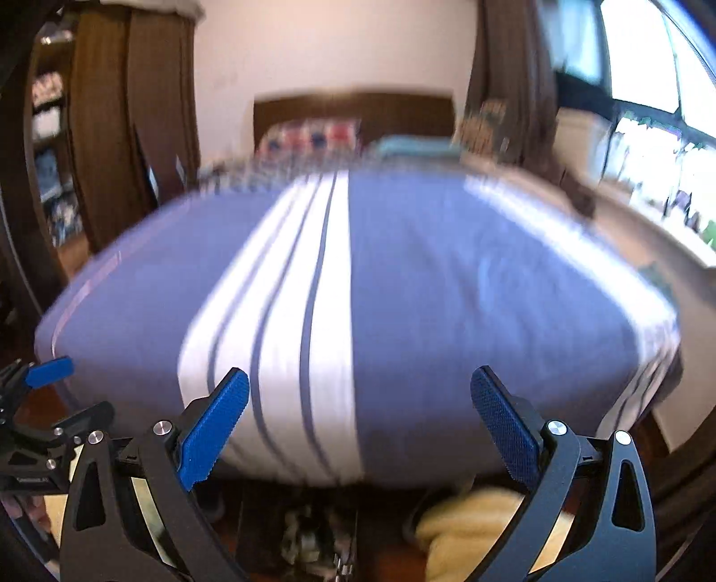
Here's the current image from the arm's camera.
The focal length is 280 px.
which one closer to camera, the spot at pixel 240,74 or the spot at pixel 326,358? The spot at pixel 326,358.
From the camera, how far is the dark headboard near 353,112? About 65.6 inches.
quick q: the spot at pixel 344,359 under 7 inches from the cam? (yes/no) No.
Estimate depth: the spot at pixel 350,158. About 56.3 inches.
